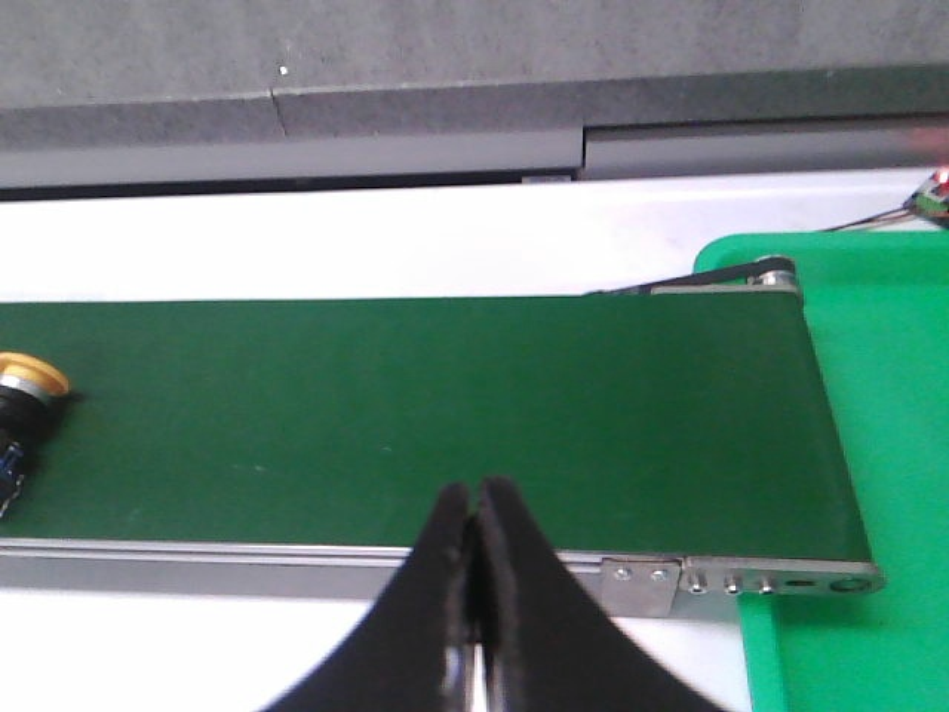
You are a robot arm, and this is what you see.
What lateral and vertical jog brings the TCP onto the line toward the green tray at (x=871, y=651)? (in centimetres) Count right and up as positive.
18.1, -18.4
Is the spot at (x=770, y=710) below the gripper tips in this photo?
yes
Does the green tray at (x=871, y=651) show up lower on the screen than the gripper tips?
yes
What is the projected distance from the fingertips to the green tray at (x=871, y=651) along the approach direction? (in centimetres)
17.2
